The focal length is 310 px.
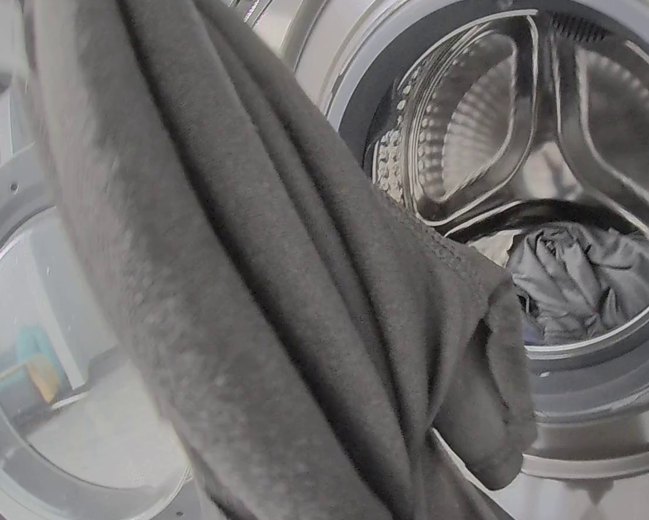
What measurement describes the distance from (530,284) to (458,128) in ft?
0.939

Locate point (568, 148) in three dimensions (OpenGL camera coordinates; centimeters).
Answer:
(31.7, 15.1, -30.8)

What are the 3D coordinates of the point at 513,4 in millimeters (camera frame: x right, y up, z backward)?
(106, 156, -126)

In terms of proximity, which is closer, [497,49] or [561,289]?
[561,289]

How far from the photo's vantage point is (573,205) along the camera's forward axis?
13.25 inches

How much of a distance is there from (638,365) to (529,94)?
1.230 feet

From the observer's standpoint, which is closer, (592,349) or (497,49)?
(592,349)

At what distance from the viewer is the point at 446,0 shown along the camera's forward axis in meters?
0.141

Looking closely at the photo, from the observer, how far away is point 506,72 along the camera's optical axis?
1.156ft

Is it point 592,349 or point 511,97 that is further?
point 511,97

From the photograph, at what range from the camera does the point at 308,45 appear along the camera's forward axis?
241mm

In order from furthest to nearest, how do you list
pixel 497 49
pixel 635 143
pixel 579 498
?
1. pixel 497 49
2. pixel 635 143
3. pixel 579 498

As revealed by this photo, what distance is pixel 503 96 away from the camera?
36.3cm

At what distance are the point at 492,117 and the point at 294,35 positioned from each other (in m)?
0.317

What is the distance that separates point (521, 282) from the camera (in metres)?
0.310

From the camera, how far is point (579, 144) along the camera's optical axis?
29.7 centimetres

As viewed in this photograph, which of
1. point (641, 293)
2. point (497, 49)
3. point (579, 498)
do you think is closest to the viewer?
point (579, 498)

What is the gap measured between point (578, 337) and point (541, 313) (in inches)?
2.09

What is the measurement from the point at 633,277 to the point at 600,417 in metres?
0.201

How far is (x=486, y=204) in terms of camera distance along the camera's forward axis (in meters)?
0.444

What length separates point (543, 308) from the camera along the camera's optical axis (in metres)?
0.286

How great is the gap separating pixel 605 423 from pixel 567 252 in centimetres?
21.0

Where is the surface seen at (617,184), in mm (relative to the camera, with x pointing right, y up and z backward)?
(380, 103, -280)
